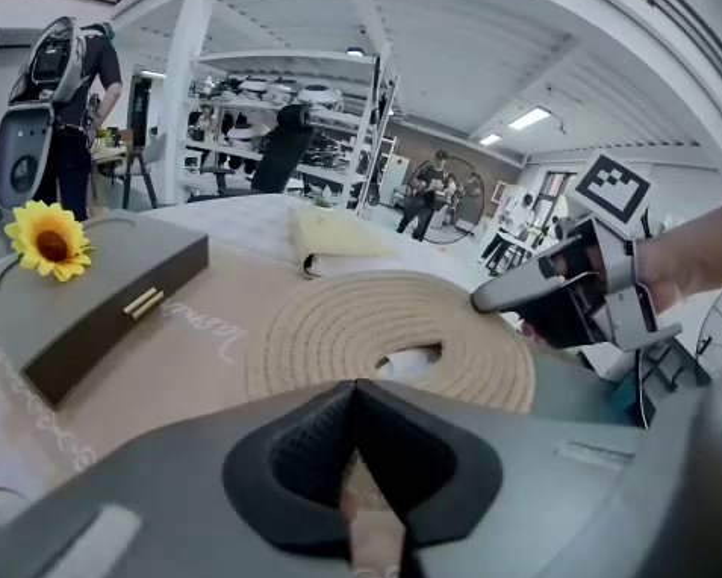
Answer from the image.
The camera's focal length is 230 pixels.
Q: Point (406, 150) — depth?
a. 3.2 m
b. 5.0 m
A: b
Q: closer one? point (477, 82) / point (259, 105)
a. point (477, 82)
b. point (259, 105)
A: b
Q: Point (202, 230) or point (271, 208): which one is farther away from the camera?
a. point (202, 230)
b. point (271, 208)
A: b
Q: Estimate the distance from the camera to point (498, 150).
a. 4.6 m
b. 37.4 m
c. 18.6 m
d. 9.2 m
A: a
Q: For this image, is point (223, 279) less than 0.41 m away from the camera?
a. No
b. Yes
A: b
Q: How far is point (271, 208) located from point (477, 82)?
a. 7.9 m
b. 2.1 m
c. 1.1 m
d. 4.1 m
A: d
